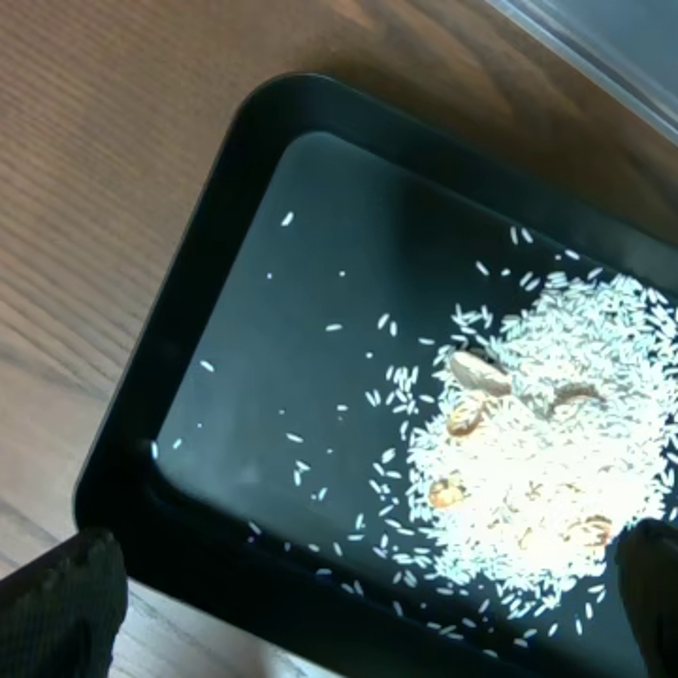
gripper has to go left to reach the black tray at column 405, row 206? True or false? false
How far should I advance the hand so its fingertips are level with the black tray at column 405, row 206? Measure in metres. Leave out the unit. 0.168
